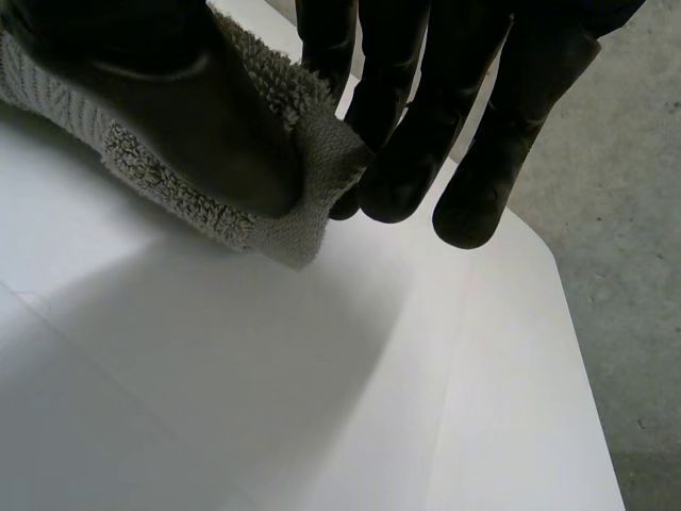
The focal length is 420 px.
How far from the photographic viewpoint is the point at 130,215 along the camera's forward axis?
15.3 centimetres

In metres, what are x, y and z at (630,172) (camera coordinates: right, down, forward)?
(0.366, -0.099, 0.518)

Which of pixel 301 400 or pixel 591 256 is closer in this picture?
pixel 301 400

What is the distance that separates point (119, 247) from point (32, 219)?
0.085 feet

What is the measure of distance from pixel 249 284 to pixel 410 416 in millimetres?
89

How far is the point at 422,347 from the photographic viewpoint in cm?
21.8

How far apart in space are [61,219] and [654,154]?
60.9cm

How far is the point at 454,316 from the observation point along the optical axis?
261mm

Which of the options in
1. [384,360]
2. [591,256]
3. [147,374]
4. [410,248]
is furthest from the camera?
[591,256]

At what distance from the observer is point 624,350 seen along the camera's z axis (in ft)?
1.979

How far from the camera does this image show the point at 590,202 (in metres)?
0.546

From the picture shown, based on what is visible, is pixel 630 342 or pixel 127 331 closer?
pixel 127 331

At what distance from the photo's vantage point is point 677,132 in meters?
0.487

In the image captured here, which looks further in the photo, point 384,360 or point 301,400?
point 384,360

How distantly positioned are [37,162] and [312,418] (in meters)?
0.131

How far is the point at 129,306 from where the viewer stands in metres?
0.132

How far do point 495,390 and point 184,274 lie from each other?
18.2 cm

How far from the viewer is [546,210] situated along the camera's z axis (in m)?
0.568

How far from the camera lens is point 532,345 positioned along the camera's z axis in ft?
1.014

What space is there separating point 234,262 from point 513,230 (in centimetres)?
42.2

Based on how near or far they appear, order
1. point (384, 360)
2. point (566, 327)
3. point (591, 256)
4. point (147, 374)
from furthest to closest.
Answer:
1. point (591, 256)
2. point (566, 327)
3. point (384, 360)
4. point (147, 374)

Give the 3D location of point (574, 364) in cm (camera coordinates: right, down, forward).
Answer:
(19.1, 9.1, 33.6)

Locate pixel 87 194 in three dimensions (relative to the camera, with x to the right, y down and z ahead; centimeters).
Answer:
(-8.8, -2.0, 14.8)
